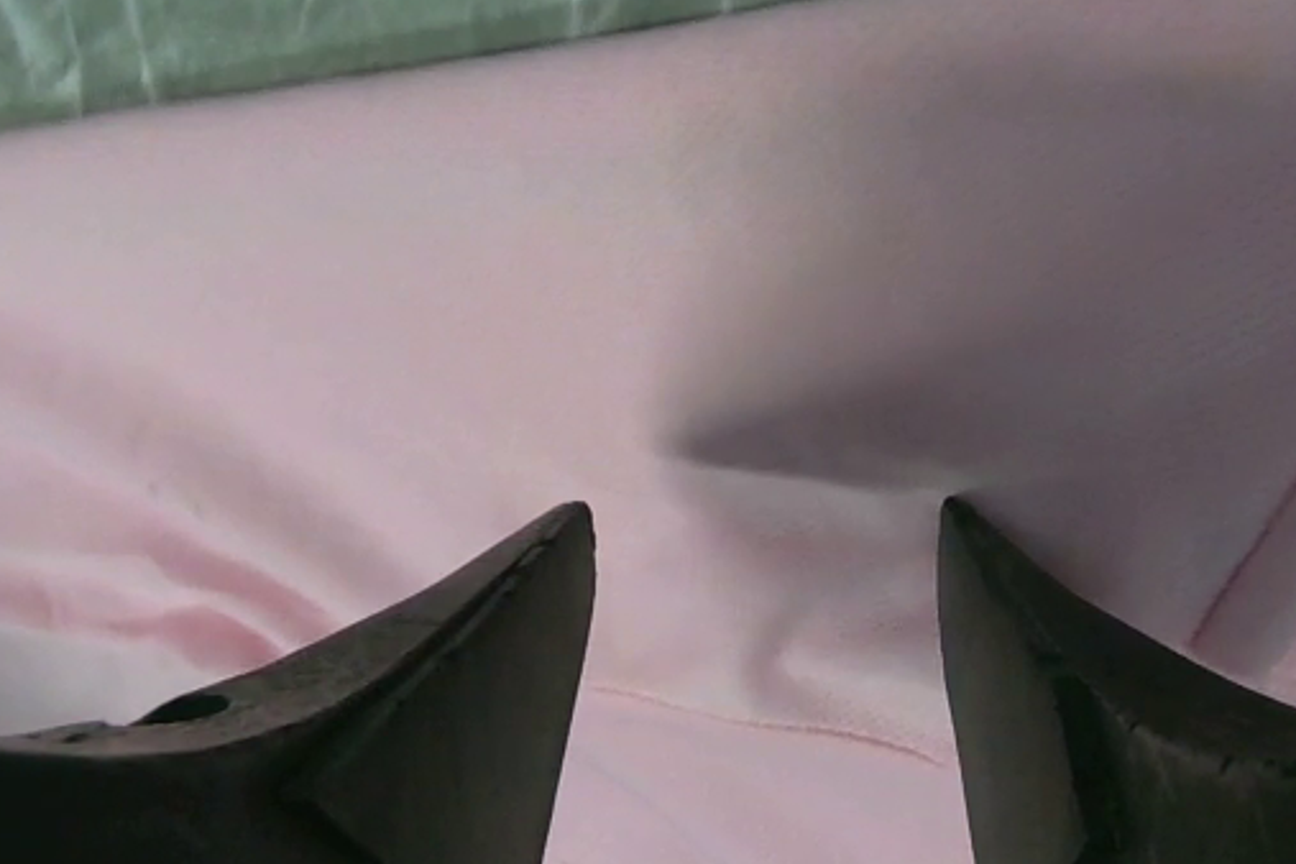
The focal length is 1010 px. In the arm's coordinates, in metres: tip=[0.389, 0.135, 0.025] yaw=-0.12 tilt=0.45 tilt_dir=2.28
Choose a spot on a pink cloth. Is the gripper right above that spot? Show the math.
Pink cloth: at (1138, 236)
Going straight down, the gripper lands at: (786, 487)
Error right in the picture ≈ 0.044 m
Error up in the picture ≈ 0.049 m
Picture right, in the arm's axes = (cos(yaw), sin(yaw)) = (cos(-0.12), sin(-0.12)) = (0.993, -0.120)
Picture up, in the arm's axes = (-sin(yaw), cos(yaw)) = (0.120, 0.993)
Move = error right · picture right + error up · picture up = 0.044 · (0.993, -0.120) + 0.049 · (0.120, 0.993) = (0.050, 0.043) m
Goal = tip + move = (0.389, 0.135) + (0.050, 0.043) = (0.439, 0.178) m
Distance to move = √(0.050² + 0.043²) = 0.066 m
Lined up (within 0.02 m)? 0.066 ≥ 0.02, so no
